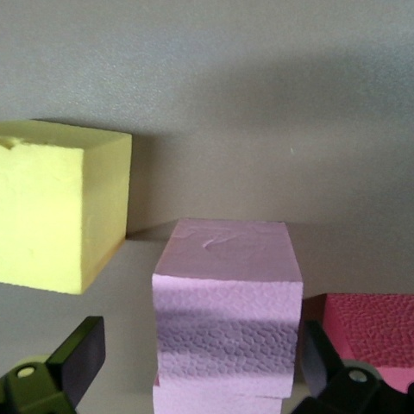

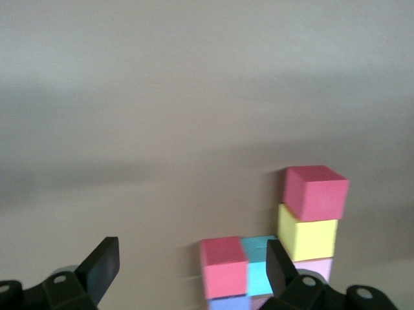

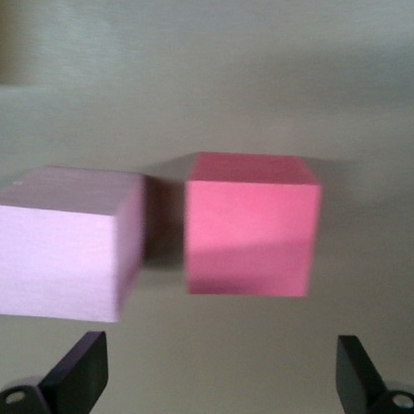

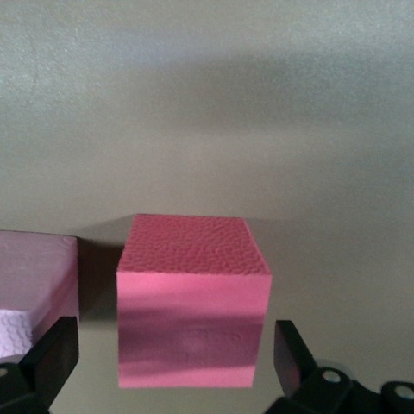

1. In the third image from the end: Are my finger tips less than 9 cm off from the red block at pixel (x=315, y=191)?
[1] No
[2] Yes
1
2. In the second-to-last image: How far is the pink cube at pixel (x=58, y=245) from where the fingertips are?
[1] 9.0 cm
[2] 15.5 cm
1
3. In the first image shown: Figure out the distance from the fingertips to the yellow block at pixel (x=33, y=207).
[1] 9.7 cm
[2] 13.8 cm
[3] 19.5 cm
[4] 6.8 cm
1
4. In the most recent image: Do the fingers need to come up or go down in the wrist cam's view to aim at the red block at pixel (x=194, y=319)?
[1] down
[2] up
2
